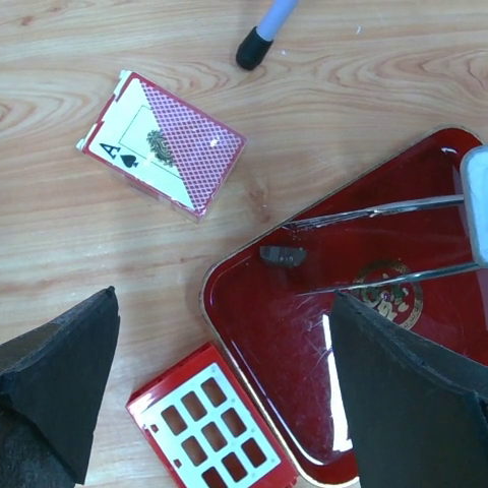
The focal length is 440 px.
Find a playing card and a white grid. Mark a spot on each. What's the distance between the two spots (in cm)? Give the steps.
Playing card: at (161, 142), depth ≈ 29.1 cm
White grid: at (170, 441), depth ≈ 25.9 cm
Difference across the image ≈ 18.4 cm
Depth difference = 29.1 − 25.9 = 3.2 cm
Straight-line distance = √(difference across the image² + depth difference²) = √(18.4² + 3.2²) = 18.7 cm
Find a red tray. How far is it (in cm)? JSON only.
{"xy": [268, 320], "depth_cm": 30.3}
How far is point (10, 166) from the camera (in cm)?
29.8
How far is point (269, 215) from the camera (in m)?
0.315
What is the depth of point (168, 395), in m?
0.262
